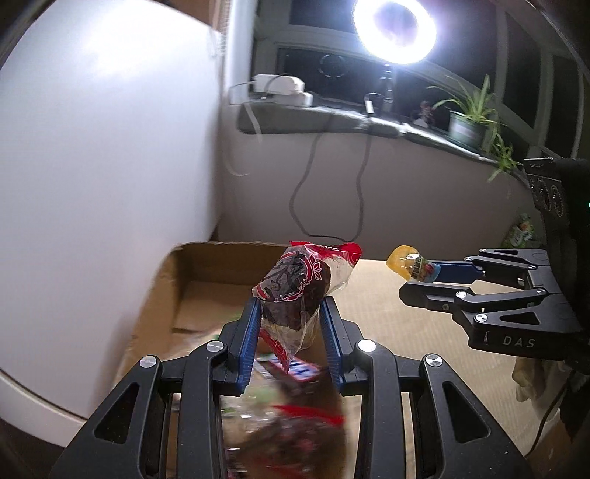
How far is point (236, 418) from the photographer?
12.9cm

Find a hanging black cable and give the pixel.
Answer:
[292,198]

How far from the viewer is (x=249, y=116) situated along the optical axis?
48.4 centimetres

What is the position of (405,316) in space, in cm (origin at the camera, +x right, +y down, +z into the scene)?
(15.5, 9.8, 26.9)

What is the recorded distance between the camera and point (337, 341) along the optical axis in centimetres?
8.1

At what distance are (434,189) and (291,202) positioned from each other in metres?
0.45

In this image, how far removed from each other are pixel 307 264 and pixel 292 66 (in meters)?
1.39

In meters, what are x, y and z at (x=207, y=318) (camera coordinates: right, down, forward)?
(-0.095, 0.085, 0.235)

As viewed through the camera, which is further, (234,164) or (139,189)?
(234,164)

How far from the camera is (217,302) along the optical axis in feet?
0.84

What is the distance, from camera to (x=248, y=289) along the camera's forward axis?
0.28 meters

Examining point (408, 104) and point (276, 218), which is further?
point (408, 104)

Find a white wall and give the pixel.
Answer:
(92, 165)

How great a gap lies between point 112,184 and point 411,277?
306 mm

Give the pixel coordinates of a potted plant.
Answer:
(468,122)

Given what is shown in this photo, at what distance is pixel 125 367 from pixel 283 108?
1.854ft

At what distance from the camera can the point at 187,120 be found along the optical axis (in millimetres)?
335

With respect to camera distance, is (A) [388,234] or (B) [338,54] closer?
(A) [388,234]

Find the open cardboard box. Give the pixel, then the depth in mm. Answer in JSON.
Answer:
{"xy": [162, 291], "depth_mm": 211}

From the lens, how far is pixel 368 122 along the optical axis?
0.48m

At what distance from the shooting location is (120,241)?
21.4 centimetres

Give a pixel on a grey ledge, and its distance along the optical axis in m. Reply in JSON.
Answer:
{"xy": [331, 117], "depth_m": 0.486}
